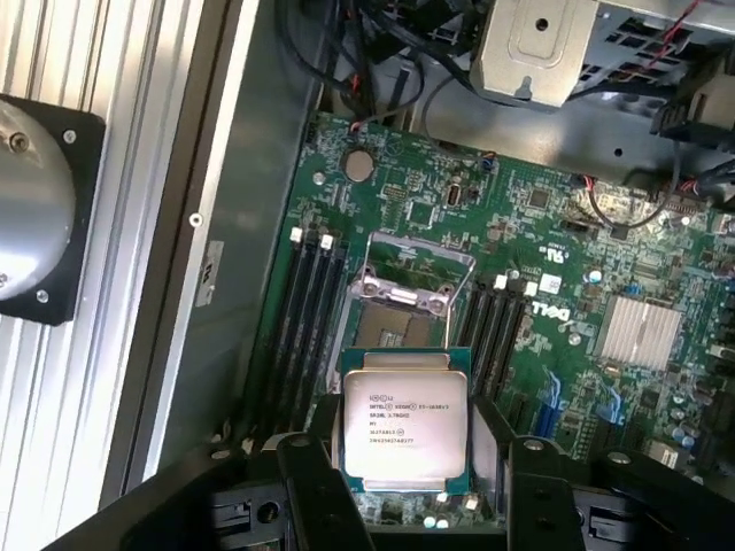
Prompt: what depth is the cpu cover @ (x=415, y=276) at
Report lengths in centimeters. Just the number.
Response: 30.6

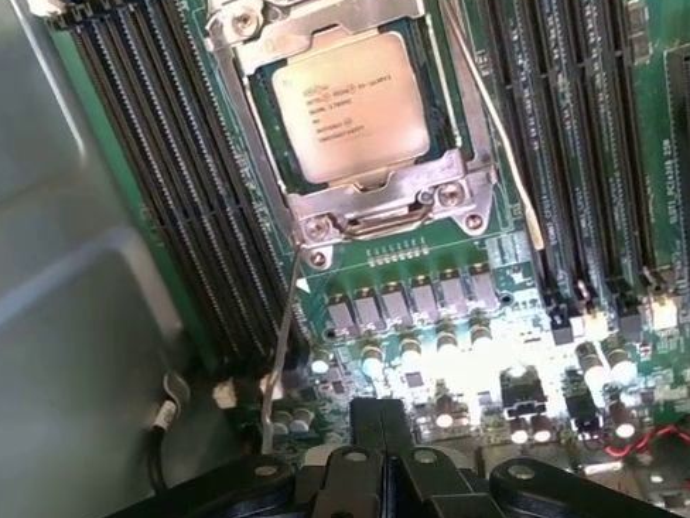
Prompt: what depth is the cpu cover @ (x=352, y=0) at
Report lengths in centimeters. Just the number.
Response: 15.8

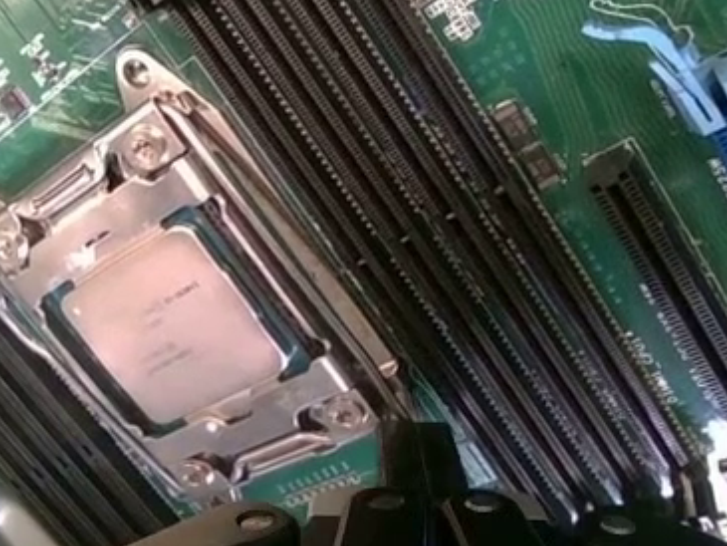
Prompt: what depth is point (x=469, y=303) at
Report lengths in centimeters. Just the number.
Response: 15.0

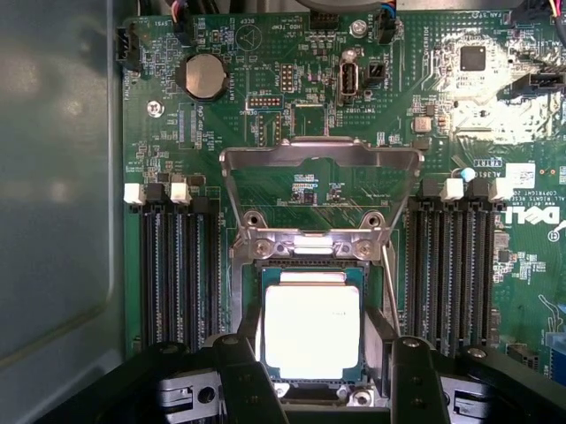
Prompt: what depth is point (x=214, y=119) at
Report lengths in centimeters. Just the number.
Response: 16.2

